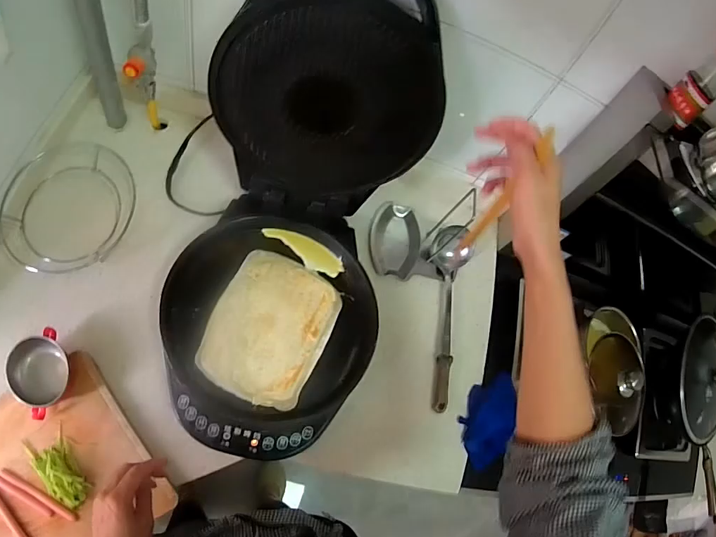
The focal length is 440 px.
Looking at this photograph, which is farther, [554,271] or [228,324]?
[228,324]

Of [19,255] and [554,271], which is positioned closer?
[554,271]

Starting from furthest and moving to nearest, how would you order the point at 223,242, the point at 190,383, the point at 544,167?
the point at 223,242 → the point at 190,383 → the point at 544,167

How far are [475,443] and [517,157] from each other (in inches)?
21.73

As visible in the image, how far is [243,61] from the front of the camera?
513mm

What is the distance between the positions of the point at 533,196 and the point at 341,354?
0.416 meters

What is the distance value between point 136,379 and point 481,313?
0.630 meters

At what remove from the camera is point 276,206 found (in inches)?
28.22

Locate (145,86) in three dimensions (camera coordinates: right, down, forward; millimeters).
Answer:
(-365, -323, 649)

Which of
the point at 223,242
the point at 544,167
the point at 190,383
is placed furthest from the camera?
the point at 223,242

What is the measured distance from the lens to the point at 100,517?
34.0 cm

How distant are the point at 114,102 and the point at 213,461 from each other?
680mm

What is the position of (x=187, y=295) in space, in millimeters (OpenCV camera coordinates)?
(-258, 43, 626)

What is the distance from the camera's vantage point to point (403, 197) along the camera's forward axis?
86.9 cm

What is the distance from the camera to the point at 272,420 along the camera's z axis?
0.599 meters

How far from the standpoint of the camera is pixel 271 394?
61.4 centimetres

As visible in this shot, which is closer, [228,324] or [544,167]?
[544,167]

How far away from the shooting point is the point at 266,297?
66.4 centimetres

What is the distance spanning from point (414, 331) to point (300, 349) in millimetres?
228

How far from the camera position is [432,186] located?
865mm

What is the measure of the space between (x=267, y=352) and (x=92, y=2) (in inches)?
24.33

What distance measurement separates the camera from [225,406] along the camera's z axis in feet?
1.924

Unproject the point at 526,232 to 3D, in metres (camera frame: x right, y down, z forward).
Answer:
(0.153, -0.029, 0.368)
